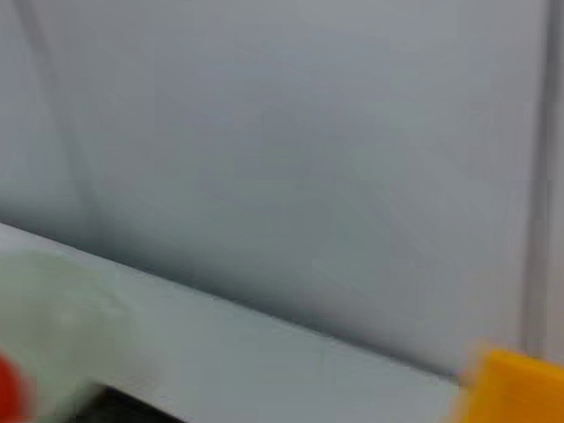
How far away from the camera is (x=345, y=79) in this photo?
1.451ft

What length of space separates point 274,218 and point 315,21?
0.155m

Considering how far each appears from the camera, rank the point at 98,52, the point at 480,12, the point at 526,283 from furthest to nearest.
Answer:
the point at 98,52, the point at 526,283, the point at 480,12

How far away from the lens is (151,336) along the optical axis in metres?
0.543

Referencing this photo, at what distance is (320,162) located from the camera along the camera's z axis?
1.596 feet

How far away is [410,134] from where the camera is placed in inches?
17.20

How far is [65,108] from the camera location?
59.9 cm

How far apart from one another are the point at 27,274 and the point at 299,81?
250 mm

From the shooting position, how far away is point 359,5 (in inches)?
16.27

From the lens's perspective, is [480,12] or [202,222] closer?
[480,12]

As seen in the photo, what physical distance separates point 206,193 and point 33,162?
0.603 feet

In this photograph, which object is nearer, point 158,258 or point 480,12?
point 480,12

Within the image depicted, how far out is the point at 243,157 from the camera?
1.718ft

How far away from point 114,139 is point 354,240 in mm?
211

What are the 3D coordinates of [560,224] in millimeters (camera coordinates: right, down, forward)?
(158, 8, 415)

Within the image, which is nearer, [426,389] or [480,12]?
[480,12]

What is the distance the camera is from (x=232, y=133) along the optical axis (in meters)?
0.518

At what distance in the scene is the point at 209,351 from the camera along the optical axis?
20.61 inches

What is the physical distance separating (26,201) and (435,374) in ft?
1.313

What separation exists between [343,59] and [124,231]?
0.283m

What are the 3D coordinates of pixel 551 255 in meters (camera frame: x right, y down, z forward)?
(0.158, 0.026, 0.429)

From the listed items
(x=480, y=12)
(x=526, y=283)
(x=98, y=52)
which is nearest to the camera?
(x=480, y=12)

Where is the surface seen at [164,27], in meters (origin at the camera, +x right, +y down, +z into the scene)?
(-0.077, -0.121, 0.504)
